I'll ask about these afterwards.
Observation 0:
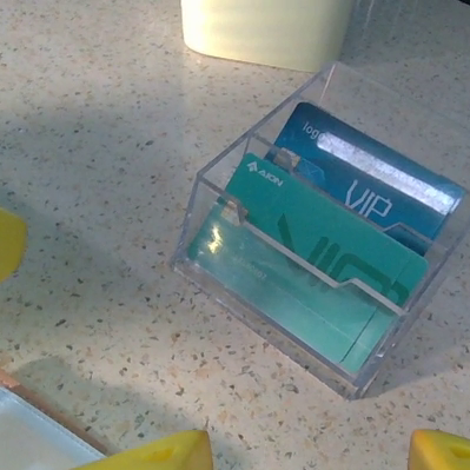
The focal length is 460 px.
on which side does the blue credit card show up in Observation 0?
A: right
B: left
A
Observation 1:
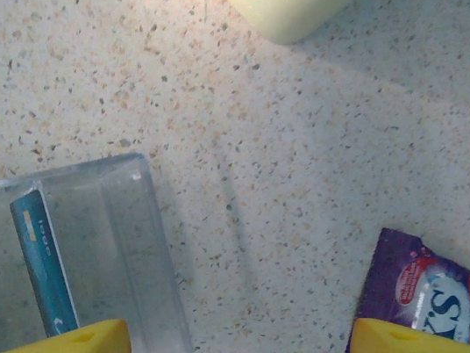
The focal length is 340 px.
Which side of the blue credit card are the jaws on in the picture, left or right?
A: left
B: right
B
